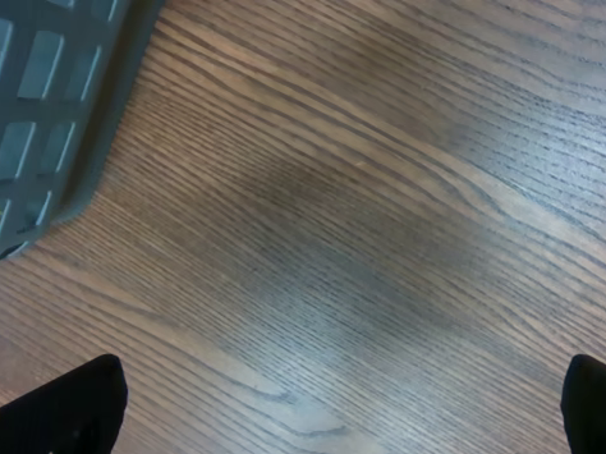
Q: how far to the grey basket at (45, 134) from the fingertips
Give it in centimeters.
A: about 16.1 centimeters
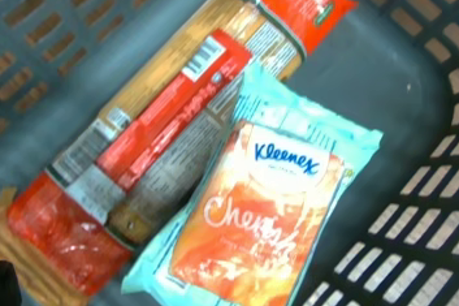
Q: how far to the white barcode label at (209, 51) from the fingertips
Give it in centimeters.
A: about 21.5 centimeters
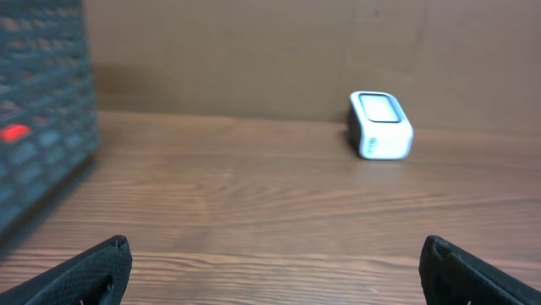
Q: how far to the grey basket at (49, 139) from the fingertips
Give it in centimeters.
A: about 31.7 centimeters
